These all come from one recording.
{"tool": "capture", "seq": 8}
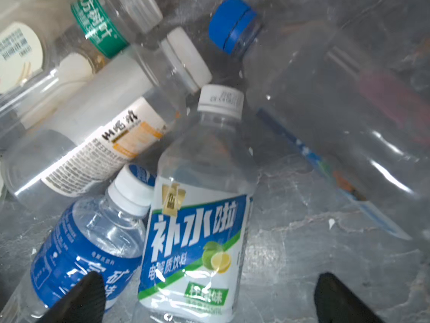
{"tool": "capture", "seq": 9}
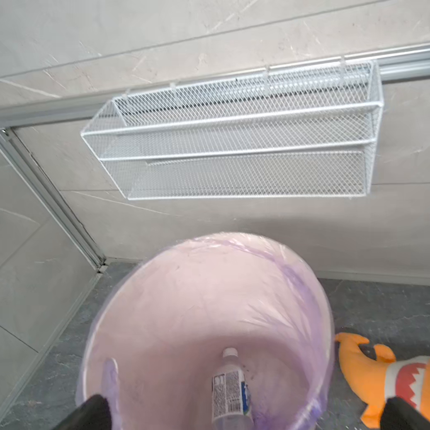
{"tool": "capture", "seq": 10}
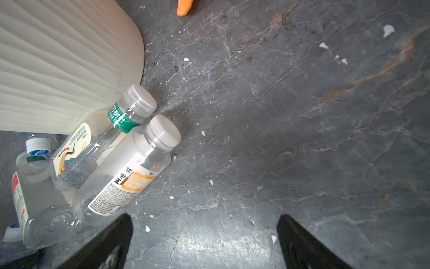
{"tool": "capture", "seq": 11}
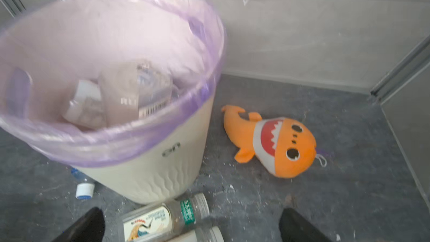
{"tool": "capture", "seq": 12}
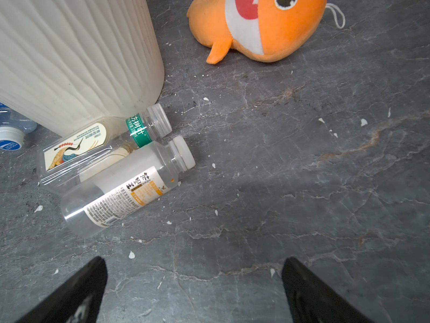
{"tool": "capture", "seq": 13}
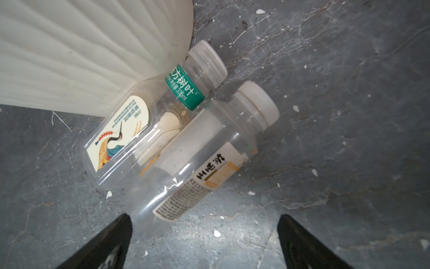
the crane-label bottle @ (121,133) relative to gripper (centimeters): 7.3 left, then 2.8 up, then 6.0 forward
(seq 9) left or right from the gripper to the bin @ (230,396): left
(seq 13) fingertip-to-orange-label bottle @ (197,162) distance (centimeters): 3.6
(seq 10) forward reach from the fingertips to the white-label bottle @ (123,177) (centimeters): 6.4
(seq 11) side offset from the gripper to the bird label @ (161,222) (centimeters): 5.1 left
